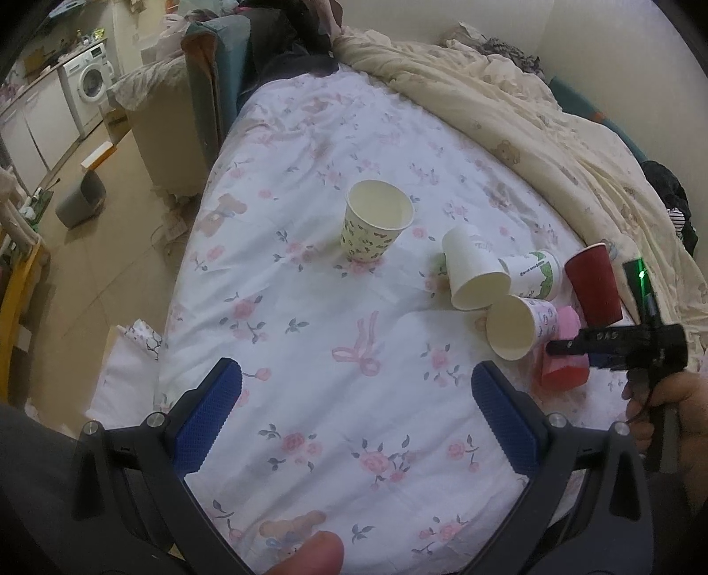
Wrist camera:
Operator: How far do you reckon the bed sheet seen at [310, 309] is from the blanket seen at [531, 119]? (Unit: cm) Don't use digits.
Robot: Eighty-three centimetres.
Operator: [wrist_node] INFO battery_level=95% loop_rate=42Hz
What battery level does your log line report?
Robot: The log reports a battery level of 95%.
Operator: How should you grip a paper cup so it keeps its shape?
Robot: Gently, without squeezing hard
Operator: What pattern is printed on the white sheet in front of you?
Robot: Pink flowers with leaves
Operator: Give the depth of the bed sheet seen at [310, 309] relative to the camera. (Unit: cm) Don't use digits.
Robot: Twenty-six centimetres.
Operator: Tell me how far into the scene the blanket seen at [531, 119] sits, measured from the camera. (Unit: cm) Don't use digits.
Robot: Fifty-seven centimetres.
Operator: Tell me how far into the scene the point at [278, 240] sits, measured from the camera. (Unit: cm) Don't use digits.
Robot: Twenty-eight centimetres.
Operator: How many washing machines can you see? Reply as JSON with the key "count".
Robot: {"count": 1}
